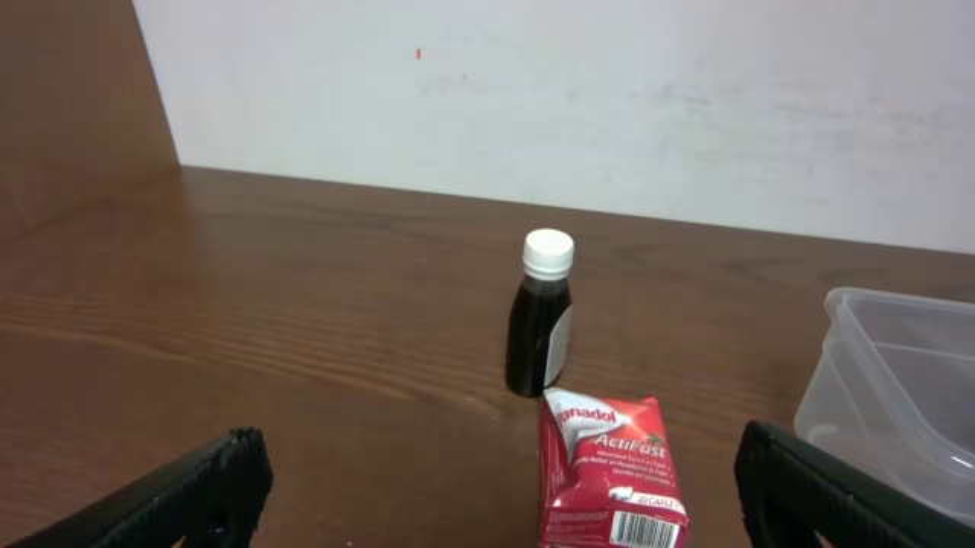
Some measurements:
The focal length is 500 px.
What's the minimum gripper opening that fits around the white cap? -> 0.028 meters.
What's the minimum gripper opening that fits around the bottle? -> 0.037 meters.
